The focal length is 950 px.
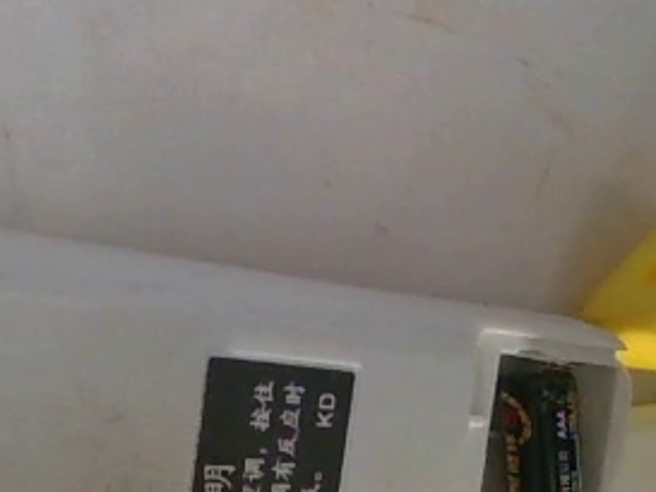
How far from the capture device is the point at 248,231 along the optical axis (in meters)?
0.111

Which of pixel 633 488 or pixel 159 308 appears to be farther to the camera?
pixel 633 488

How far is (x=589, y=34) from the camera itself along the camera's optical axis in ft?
0.453

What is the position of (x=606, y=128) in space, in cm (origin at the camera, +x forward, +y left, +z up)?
(14.0, -4.0, 1.7)

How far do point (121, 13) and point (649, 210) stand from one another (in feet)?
0.278

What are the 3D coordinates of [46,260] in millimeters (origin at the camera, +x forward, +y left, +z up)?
(83, 25, -1)

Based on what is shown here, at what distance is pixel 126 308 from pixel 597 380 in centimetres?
6.6

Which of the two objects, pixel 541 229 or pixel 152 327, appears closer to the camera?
pixel 152 327

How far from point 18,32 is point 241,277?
0.034 m

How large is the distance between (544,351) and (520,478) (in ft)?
0.055

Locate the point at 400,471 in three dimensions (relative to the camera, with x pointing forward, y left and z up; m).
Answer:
(0.101, -0.008, -0.024)

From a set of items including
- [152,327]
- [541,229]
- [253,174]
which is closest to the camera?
[152,327]

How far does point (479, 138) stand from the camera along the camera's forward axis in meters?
0.128

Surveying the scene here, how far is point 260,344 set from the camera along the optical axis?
0.092 metres

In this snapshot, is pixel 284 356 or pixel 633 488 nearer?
pixel 284 356

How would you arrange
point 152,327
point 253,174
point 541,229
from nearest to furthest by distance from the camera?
point 152,327, point 253,174, point 541,229

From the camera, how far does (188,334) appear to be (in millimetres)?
88

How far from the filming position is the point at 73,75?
3.96 inches

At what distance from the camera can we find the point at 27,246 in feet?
0.275

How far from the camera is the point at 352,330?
98mm

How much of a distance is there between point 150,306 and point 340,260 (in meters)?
0.036

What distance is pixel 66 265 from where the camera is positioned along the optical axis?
0.084 meters
